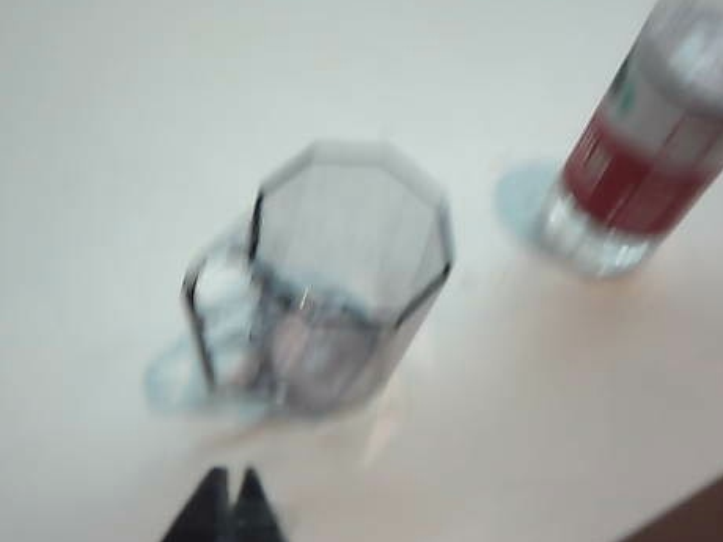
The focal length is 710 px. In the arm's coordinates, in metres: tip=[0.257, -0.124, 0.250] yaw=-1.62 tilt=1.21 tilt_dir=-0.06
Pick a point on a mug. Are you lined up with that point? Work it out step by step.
Mug: pixel (329, 280)
Going straight down, the gripper lands: below the picture
Offset right in the picture ≈ 0.030 m
Offset up in the picture ≈ 0.184 m
Picture right, in the arm's axes = (cos(yaw), sin(yaw)) = (cos(-1.62), sin(-1.62)) = (-0.049, -0.999)
Picture up, in the arm's axes = (-sin(yaw), cos(yaw)) = (0.999, -0.049)
Move = offset right × picture right + offset up × picture up = 0.030 × (-0.049, -0.999) + 0.184 × (0.999, -0.049) = (0.182, -0.039) m
Goal = tip + move = (0.257, -0.124) + (0.182, -0.039) = (0.439, -0.163) m
Distance to move = √(0.182² + (-0.039)²) = 0.186 m
Lined up (within 0.02 m)? 0.186 ≥ 0.02, so no
